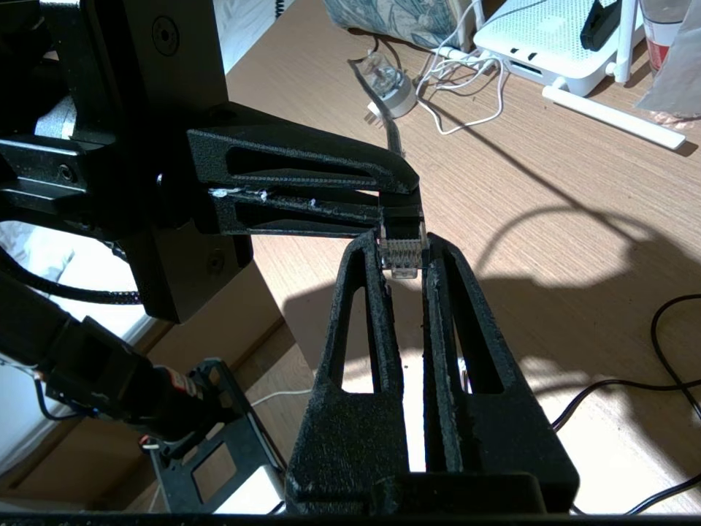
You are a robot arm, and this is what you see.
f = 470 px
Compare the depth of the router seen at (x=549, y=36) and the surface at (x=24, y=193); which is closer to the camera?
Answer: surface at (x=24, y=193)
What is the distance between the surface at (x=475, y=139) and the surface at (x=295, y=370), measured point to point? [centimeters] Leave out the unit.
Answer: 115.1
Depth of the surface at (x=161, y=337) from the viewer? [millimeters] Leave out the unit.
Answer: 1290
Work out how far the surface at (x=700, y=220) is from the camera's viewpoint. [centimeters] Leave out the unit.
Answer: 38.5
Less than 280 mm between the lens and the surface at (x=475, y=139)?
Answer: no
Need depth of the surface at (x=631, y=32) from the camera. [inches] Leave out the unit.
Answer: 17.5
